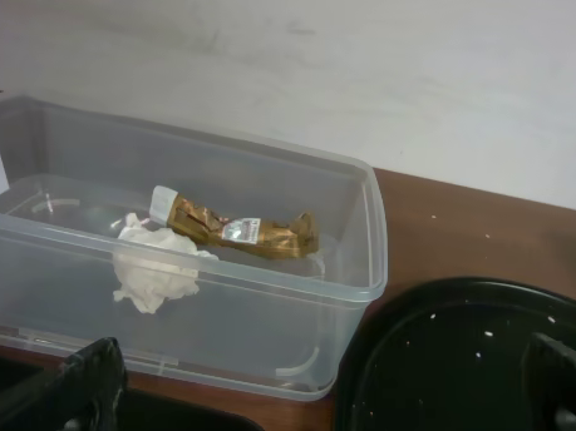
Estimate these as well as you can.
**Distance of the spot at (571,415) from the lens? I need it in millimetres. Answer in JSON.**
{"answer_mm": 75}

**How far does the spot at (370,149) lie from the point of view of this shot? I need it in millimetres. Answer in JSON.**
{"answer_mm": 612}

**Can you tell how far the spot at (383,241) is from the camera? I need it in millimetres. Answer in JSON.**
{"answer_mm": 259}

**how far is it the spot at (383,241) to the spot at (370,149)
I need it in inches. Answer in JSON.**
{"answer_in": 14.9}

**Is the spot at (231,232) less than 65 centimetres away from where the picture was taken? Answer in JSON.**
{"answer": true}

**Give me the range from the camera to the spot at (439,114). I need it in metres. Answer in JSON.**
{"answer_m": 0.574}

